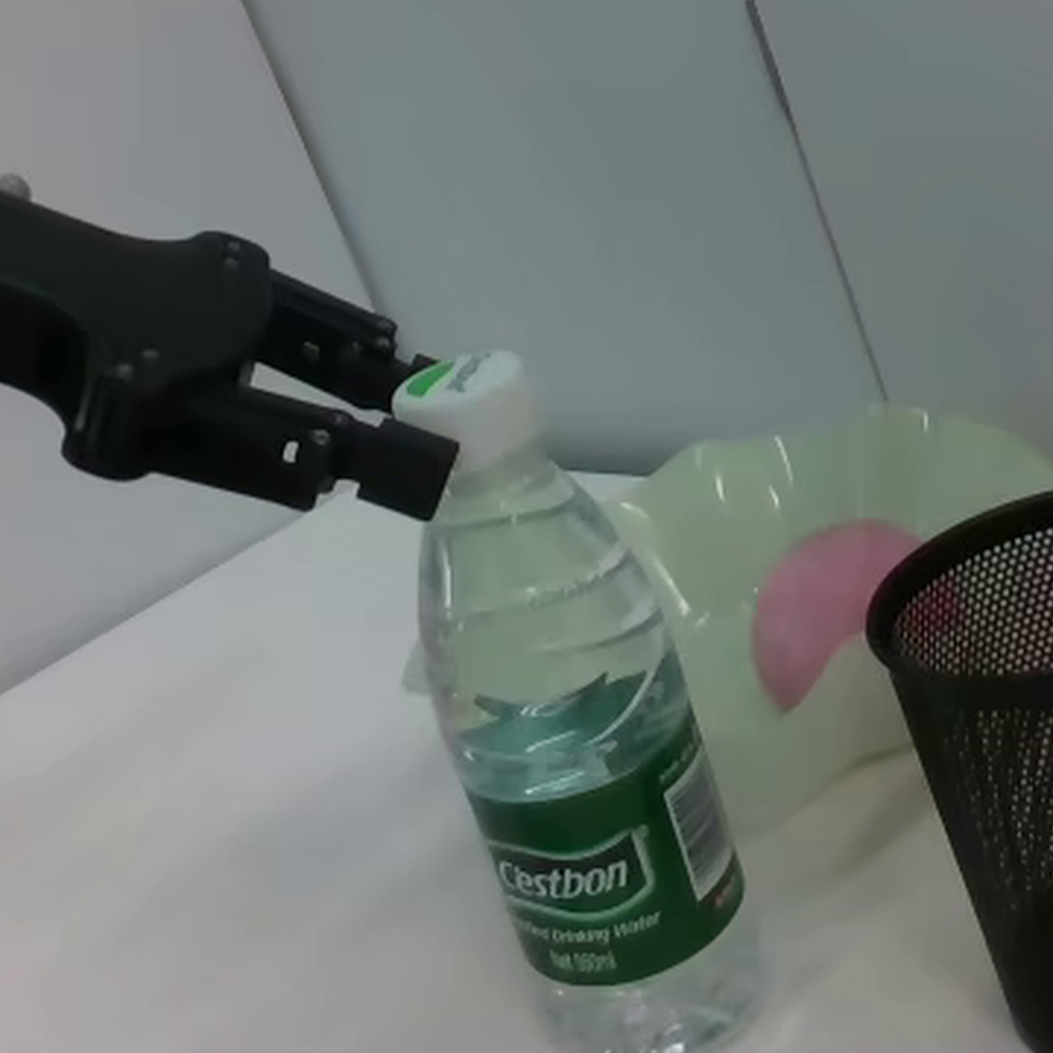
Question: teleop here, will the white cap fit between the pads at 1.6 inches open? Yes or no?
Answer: Yes

